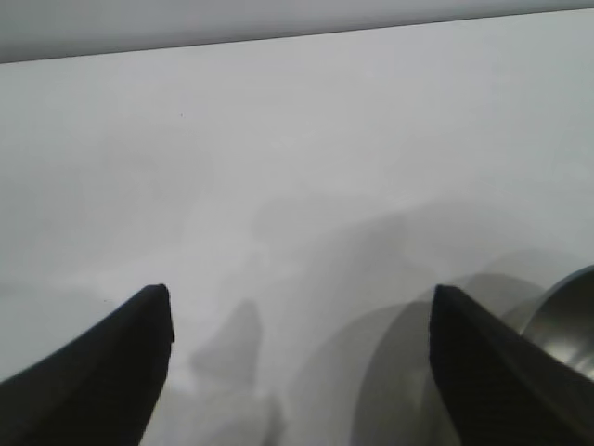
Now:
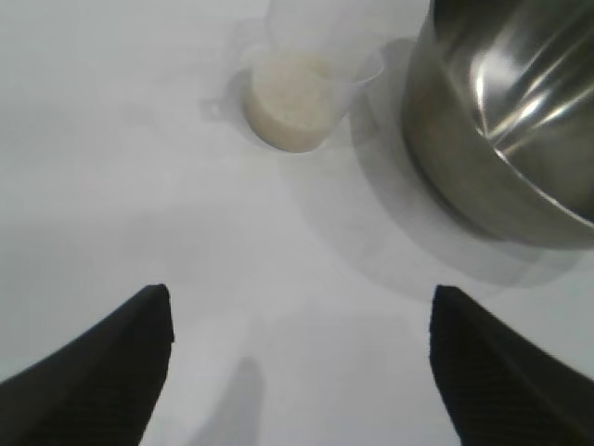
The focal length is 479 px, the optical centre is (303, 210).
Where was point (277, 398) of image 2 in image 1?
out of view
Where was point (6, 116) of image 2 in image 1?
out of view
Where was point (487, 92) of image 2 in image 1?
hidden
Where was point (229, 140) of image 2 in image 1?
out of view
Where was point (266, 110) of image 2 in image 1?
out of view
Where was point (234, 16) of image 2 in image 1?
hidden
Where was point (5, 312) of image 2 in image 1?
out of view
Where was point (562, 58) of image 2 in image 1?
out of view
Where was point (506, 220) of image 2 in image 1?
out of view
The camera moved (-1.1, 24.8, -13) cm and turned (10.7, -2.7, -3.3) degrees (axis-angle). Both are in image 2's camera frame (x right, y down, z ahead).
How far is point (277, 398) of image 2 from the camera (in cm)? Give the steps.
Same point in image 1: out of view, so can't triangulate
Depth by eye: about 23.7 cm
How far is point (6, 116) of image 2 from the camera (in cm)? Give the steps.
Same point in image 1: out of view, so can't triangulate
Depth by eye: about 25.0 cm
